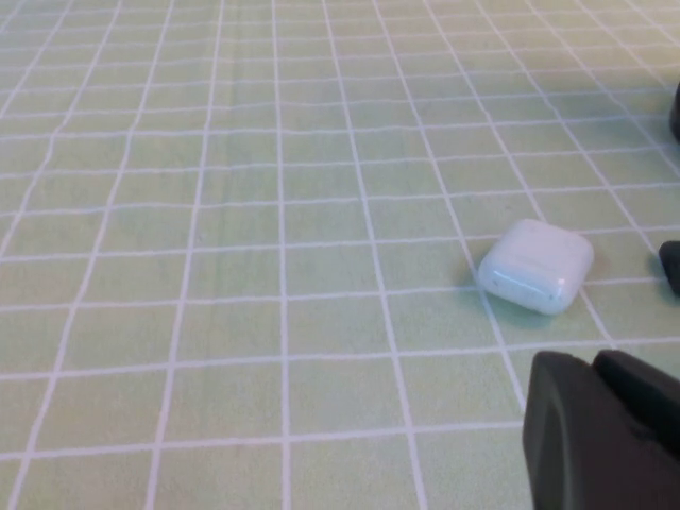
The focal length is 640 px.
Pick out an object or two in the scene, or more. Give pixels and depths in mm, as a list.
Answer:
- white case (534, 265): 297 mm

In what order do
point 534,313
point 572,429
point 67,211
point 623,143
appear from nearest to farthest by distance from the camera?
point 572,429 < point 534,313 < point 67,211 < point 623,143

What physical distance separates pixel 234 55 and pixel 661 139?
32.4 cm

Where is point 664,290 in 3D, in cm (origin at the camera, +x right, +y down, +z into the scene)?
(15.9, 1.3, 31.3)

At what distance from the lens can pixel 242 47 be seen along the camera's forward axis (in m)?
0.538

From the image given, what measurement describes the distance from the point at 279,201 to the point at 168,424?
15.7 cm

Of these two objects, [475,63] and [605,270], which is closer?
[605,270]

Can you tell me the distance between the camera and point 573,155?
40.6 centimetres

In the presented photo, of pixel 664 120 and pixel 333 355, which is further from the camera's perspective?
pixel 664 120

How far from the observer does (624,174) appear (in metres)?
0.389

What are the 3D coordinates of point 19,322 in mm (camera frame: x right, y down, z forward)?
(-145, 27, 297)

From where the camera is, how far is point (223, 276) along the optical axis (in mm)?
321

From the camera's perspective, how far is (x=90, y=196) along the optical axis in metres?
0.374

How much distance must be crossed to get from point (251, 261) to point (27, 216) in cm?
13.4

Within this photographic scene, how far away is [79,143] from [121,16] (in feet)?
0.754

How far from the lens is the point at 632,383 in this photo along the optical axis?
9.6 cm

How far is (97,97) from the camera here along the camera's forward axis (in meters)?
0.470

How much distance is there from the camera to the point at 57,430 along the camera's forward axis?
0.252 m
